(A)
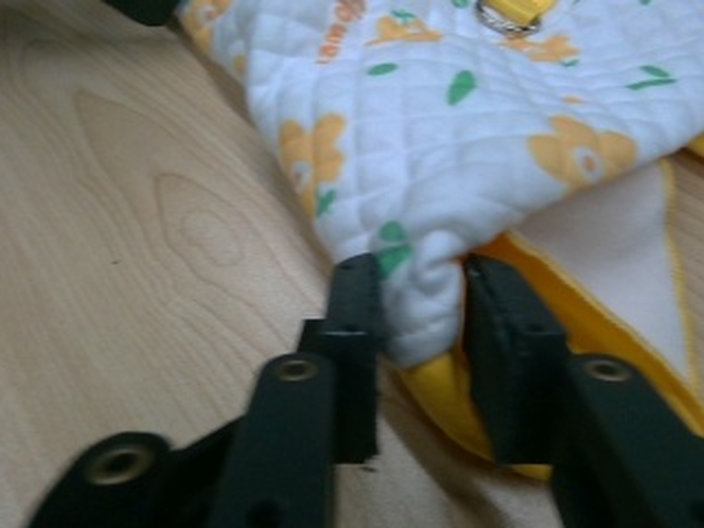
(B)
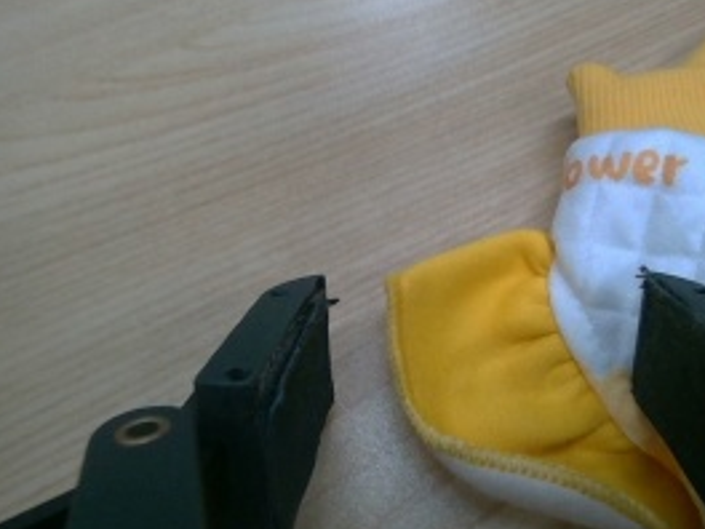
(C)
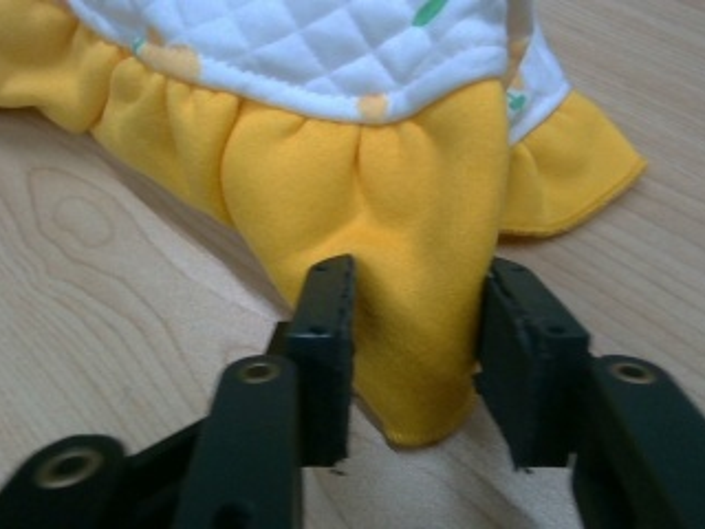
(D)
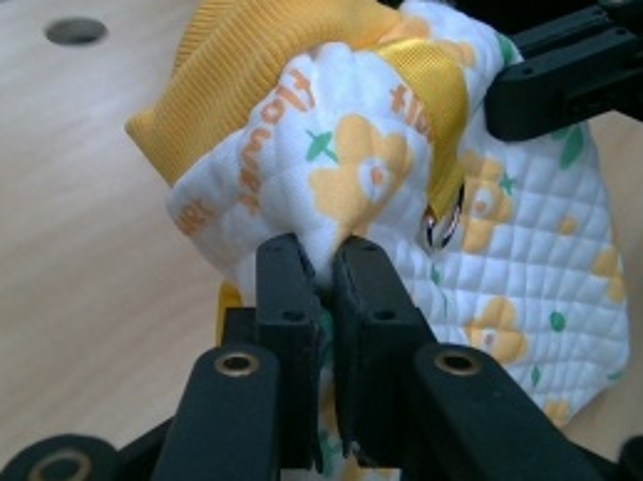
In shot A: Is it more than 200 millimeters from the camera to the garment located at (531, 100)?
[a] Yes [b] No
[b]
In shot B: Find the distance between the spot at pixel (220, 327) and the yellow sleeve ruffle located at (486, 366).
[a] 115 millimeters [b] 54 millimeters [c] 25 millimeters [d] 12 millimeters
[b]
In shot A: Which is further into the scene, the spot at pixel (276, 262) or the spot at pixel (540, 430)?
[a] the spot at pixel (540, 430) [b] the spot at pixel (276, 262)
[b]
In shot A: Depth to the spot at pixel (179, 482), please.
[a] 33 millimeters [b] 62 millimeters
[b]
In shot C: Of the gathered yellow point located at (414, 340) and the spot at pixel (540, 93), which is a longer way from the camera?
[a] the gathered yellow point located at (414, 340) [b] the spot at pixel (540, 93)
[b]
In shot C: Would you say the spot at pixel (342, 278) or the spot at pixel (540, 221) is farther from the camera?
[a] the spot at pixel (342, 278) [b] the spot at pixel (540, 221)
[b]
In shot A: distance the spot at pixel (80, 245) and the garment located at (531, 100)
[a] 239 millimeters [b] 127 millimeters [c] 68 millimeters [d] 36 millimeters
[b]
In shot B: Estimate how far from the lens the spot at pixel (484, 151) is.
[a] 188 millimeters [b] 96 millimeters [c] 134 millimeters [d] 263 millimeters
[c]
